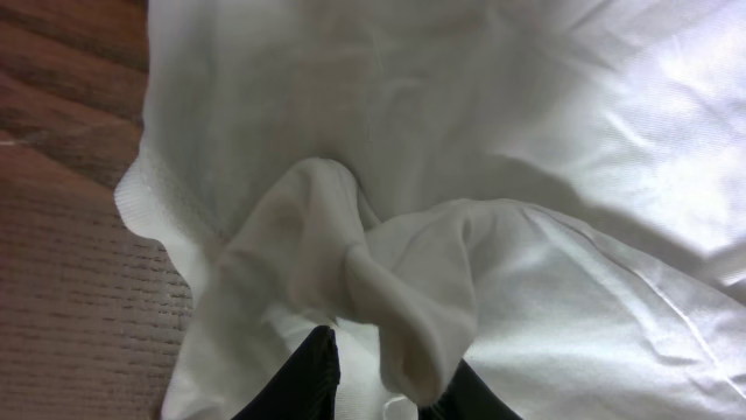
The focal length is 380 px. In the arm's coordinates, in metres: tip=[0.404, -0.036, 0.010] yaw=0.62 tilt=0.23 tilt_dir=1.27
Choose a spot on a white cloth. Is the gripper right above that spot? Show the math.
White cloth: pixel (451, 95)
Where the gripper would land: (368, 330)
Offset right in the image ≈ 0.025 m
Offset up in the image ≈ 0.059 m
Image right, in the arm's axes = (cos(yaw), sin(yaw)) = (cos(0.62), sin(0.62)) = (0.814, 0.581)
Image up, in the arm's axes = (-sin(yaw), cos(yaw)) = (-0.581, 0.814)
Move = offset right · image right + offset up · image up = 0.025 · (0.814, 0.581) + 0.059 · (-0.581, 0.814) = (-0.014, 0.063) m
Target = tip + move = (0.404, -0.036) + (-0.014, 0.063) = (0.390, 0.027) m
Distance to move = √((-0.014)² + 0.063²) = 0.065 m
Lined up (within 0.02 m)? 0.065 ≥ 0.02, so no
